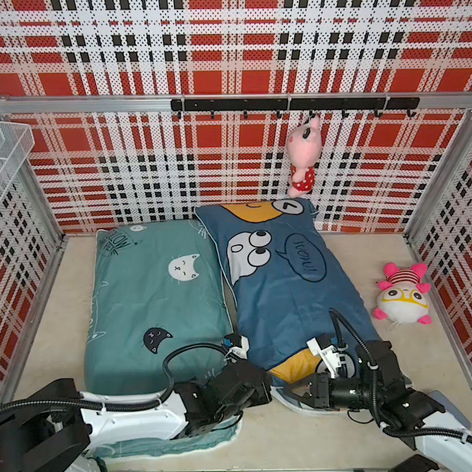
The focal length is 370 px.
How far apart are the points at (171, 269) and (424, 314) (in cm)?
68.7
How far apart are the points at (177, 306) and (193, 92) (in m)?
0.530
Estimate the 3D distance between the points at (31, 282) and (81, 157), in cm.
40.6
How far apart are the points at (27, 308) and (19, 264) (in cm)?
14.1
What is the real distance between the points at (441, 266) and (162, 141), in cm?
89.9
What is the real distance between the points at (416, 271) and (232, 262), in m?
0.516
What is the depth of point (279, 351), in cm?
84.2
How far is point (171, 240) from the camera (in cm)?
111.5
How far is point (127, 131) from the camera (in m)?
0.996
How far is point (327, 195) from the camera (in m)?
1.185
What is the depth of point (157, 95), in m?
0.918
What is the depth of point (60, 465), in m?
0.431
